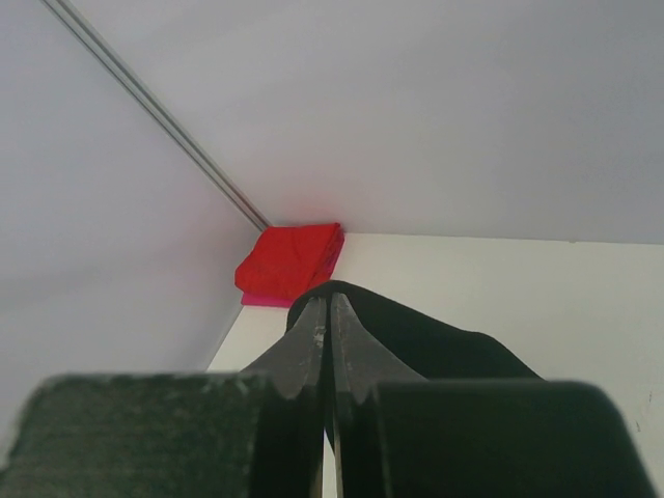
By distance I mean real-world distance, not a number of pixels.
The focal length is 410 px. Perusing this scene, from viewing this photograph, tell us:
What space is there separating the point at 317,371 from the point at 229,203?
102.6cm

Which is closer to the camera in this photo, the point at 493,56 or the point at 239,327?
the point at 493,56

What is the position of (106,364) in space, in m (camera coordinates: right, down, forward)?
(-0.476, 0.231, 0.843)

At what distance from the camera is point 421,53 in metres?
0.524

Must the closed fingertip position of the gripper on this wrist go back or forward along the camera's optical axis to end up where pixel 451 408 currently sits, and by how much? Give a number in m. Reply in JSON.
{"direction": "back", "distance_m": 0.117}

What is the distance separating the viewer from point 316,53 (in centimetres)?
59.2

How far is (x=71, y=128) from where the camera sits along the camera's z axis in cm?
76.1

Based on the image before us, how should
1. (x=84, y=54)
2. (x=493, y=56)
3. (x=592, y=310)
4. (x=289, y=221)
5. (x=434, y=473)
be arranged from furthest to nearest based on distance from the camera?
(x=289, y=221) > (x=84, y=54) > (x=592, y=310) > (x=493, y=56) > (x=434, y=473)

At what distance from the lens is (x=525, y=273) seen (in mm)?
697

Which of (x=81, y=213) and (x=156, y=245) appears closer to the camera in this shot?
(x=81, y=213)

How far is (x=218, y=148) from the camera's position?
3.014 ft

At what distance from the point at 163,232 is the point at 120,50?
376 millimetres

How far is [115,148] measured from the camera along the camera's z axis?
82.7 centimetres

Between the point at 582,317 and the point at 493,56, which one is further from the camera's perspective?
the point at 582,317

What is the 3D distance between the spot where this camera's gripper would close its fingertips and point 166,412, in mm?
118

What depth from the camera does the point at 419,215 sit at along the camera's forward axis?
81.2 cm

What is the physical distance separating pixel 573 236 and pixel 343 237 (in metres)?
0.485

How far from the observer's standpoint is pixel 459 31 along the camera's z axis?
0.480m

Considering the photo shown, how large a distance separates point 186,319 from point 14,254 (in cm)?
37.9

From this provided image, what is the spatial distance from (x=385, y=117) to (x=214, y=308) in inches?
26.21

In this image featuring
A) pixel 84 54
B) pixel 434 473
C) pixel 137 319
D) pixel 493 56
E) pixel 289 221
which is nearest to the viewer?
pixel 434 473

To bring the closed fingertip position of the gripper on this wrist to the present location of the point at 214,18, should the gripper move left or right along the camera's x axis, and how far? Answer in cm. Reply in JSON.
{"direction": "left", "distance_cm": 18.1}

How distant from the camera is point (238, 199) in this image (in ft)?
3.466

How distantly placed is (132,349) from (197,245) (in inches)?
10.91

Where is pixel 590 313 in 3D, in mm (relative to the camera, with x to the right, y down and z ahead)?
(388, 89, 603)

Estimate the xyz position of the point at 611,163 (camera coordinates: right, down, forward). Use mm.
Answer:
(374, -122, 539)

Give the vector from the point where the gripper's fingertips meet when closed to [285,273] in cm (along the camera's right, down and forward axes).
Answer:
(-10.6, 2.5, 76.9)
